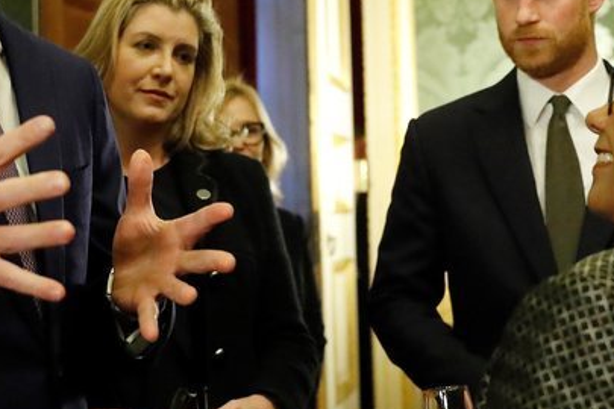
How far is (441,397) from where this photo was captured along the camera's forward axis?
1.30 m

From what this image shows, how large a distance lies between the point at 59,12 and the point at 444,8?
6.03 feet

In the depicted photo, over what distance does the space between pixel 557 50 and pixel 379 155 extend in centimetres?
239

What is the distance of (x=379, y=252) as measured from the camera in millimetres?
2253

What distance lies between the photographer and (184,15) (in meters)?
2.32

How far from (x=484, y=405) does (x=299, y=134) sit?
6696 millimetres

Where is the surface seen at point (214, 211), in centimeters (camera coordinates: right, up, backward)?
(-12, -1, -137)

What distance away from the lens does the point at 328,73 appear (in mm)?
4153

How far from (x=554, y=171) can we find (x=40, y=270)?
1101 mm

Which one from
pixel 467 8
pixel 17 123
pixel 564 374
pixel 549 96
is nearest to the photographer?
pixel 564 374

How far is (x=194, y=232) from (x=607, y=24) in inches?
123

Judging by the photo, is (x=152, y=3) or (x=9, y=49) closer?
(x=9, y=49)

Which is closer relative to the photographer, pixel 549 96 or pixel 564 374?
pixel 564 374

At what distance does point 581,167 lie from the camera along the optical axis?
6.81 feet

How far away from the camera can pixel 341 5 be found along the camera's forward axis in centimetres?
452

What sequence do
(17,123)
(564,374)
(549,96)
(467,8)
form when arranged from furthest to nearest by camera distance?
(467,8), (549,96), (17,123), (564,374)

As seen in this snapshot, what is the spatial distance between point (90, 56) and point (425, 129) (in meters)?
0.73

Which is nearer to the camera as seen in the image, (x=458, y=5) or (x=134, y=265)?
(x=134, y=265)

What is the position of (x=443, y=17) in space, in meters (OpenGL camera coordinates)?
(0.56, 0.77, -4.45)

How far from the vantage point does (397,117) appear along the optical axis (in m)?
4.48

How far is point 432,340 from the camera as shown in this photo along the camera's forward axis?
78.0 inches

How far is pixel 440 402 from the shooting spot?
4.26 ft

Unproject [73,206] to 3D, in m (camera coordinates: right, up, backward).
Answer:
(-0.30, 0.00, -1.43)
